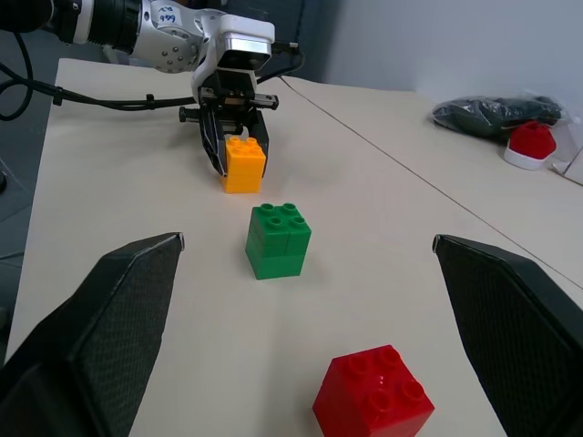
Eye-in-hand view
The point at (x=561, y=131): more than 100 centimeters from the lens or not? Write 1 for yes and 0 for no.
0
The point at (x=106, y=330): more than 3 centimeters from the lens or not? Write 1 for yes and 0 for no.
1
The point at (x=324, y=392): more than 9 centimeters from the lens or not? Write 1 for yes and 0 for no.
1
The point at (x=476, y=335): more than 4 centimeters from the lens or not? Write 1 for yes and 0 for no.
1
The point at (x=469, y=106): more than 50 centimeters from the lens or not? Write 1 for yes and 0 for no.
1
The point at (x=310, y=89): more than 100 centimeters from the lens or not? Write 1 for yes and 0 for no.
0
